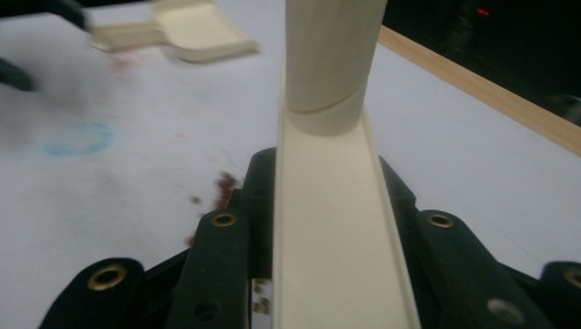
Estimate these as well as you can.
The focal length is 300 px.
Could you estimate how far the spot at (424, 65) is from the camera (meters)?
0.426 meters.
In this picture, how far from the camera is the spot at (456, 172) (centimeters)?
26.2 centimeters.
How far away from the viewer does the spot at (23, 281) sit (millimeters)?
175 millimeters.
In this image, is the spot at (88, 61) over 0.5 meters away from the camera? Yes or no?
No.
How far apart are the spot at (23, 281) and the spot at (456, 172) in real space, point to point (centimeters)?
32.3 centimeters.
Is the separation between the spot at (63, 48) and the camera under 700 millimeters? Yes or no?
Yes.
